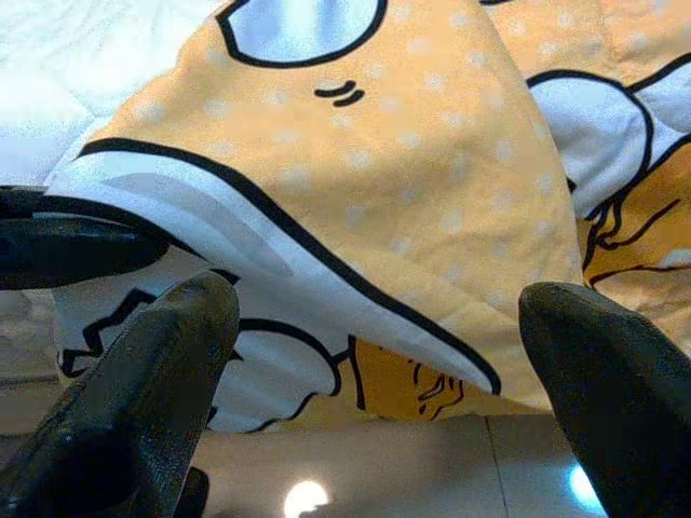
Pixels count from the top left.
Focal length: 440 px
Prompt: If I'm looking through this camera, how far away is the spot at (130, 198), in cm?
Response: 15.3 cm

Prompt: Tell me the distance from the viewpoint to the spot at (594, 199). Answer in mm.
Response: 300 mm

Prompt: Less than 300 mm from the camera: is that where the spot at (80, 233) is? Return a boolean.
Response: true

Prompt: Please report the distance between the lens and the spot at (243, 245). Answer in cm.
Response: 16.9 cm

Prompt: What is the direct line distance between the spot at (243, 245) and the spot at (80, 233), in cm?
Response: 5.5 cm

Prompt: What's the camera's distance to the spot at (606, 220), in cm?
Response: 31.6 cm

